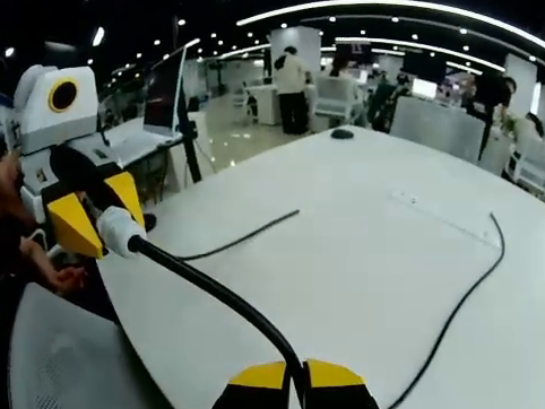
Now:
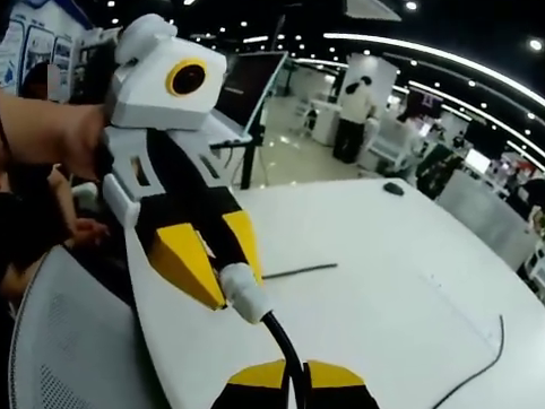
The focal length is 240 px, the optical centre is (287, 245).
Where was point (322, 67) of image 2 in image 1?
[247, 54]
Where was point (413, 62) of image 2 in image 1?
[331, 19]
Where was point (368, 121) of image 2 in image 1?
[306, 88]
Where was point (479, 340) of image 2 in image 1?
[477, 241]
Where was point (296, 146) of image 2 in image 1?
[247, 136]
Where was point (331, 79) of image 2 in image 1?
[260, 63]
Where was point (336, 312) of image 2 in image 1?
[308, 257]
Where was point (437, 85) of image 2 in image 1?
[363, 33]
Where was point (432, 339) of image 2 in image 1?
[422, 253]
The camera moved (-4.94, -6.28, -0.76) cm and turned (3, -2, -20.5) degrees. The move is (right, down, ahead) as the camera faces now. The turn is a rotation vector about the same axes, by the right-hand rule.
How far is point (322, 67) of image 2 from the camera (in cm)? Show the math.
Match in image 1: (247, 54)
Lens distortion: too large to triangulate
Depth by eye ≈ 476.4 cm
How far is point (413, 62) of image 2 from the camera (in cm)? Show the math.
Match in image 1: (331, 19)
Lens distortion: too large to triangulate
Depth by eye ≈ 411.1 cm
